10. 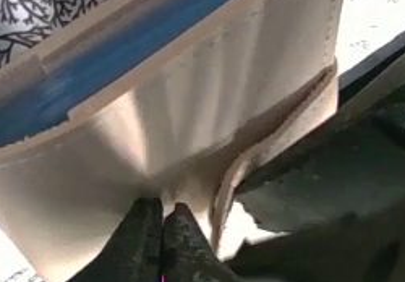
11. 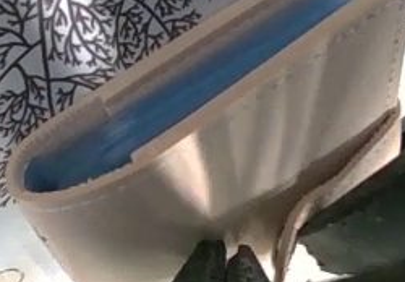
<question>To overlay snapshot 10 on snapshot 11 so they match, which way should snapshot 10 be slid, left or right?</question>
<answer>right</answer>
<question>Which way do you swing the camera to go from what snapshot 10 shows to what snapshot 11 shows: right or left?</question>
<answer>left</answer>
